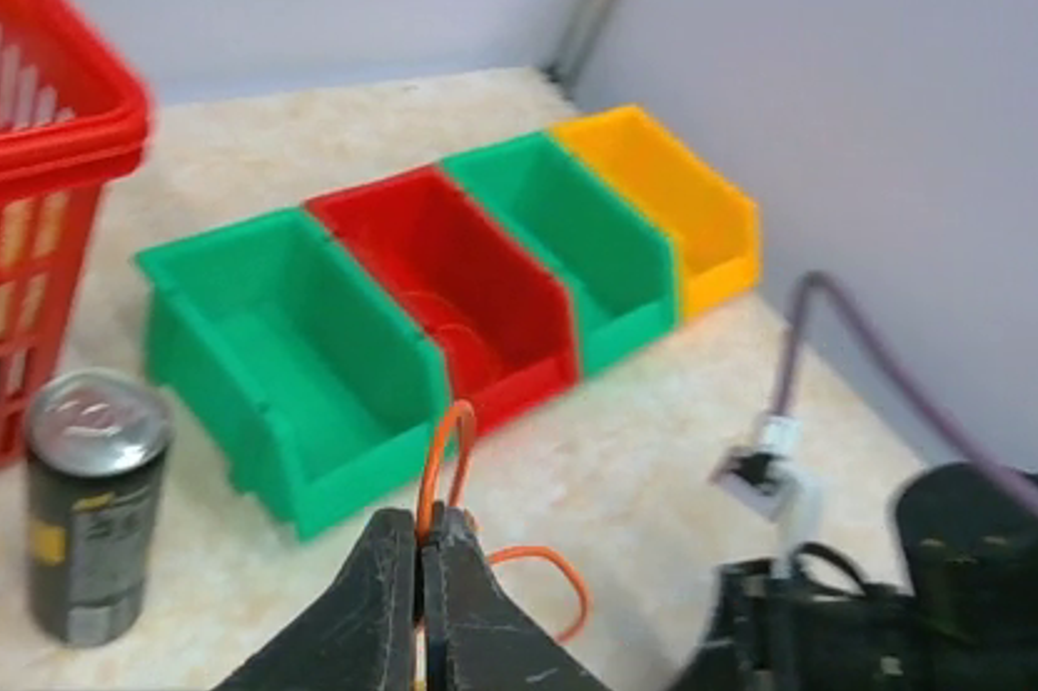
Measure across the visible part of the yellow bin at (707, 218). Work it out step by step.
Real size: about 18.6 cm
Edge pixels: (611, 110), (740, 291)
Size in the image = sqrt((740 - 611)^2 + (291 - 110)^2) = 222 px
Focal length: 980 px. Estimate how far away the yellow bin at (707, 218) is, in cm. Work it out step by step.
Depth = focal length * real size / size in the image = 980 * 18.6 / 222 = 82.1 cm
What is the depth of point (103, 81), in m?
0.374
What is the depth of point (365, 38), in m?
0.857
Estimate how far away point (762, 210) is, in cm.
90.4
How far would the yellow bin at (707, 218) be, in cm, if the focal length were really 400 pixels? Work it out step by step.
Depth = focal length * real size / size in the image = 400 * 18.6 / 222 = 33.5 cm
